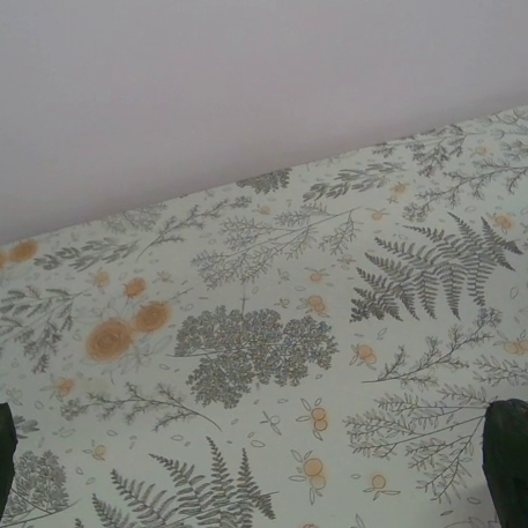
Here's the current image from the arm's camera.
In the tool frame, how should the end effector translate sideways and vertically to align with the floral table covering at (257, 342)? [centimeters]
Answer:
right 1.1, down 16.6
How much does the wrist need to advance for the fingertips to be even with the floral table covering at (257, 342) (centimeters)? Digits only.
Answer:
26.2
